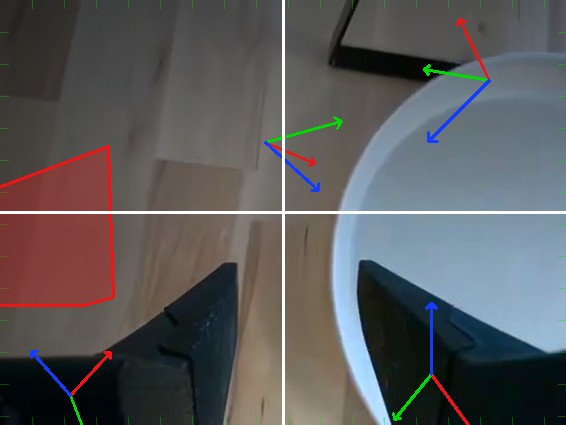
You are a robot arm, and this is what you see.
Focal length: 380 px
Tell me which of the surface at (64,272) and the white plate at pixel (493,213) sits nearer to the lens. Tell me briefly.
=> Looks like the surface at (64,272).
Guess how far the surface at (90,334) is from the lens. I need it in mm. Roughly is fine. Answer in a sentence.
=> That's 150 millimetres.
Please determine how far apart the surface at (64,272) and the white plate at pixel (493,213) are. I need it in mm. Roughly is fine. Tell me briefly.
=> About 188 millimetres, straight-line.
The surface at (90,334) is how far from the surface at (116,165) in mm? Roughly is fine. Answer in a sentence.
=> It comes to 70 millimetres.
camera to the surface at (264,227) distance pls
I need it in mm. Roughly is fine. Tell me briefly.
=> 164 millimetres.
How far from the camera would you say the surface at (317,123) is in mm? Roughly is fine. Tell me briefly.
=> Depth: 174 millimetres.
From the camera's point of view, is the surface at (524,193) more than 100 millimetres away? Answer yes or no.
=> yes
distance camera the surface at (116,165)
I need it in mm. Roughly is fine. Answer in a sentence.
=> It's roughly 160 millimetres from the lens.
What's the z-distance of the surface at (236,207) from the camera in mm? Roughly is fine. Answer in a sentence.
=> The surface at (236,207) sits about 164 millimetres away.
